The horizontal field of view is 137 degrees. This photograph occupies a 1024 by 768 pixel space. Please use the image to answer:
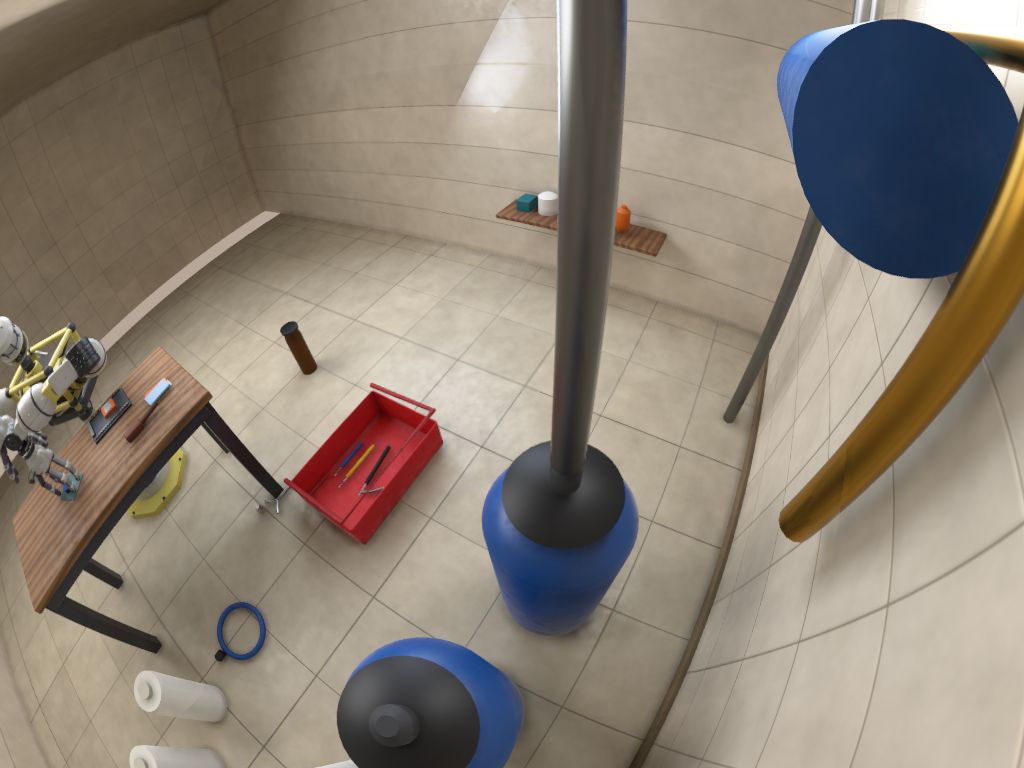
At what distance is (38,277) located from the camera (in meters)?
2.208

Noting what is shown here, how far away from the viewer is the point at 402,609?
1.582 metres

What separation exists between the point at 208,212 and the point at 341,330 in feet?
10.022

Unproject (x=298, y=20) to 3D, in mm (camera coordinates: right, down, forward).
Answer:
(-1783, -3036, 2345)

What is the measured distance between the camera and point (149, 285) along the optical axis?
348.6cm

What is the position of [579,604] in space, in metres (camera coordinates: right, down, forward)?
(0.184, 0.600, 1.052)

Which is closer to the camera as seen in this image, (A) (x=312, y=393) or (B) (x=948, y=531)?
(B) (x=948, y=531)

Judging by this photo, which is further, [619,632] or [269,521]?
[269,521]

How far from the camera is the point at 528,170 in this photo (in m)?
2.611

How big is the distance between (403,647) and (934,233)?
1.294 metres

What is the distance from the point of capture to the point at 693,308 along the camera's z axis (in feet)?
8.878

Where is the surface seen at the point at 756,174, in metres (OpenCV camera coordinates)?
(1.328, -1.138, 1.873)

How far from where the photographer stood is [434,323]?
2.768 metres

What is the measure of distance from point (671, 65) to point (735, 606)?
246.1 centimetres

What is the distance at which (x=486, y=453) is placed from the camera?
2.089 metres

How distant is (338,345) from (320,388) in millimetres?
378

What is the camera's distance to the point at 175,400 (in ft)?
4.504

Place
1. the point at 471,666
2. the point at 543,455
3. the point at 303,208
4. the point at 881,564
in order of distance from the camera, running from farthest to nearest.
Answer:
the point at 303,208 > the point at 543,455 > the point at 471,666 > the point at 881,564

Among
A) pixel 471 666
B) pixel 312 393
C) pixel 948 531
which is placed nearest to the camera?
pixel 948 531

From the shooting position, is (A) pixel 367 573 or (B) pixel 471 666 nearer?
(B) pixel 471 666

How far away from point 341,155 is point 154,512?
3231mm

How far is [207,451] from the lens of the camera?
2142 mm

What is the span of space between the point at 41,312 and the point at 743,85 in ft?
19.472
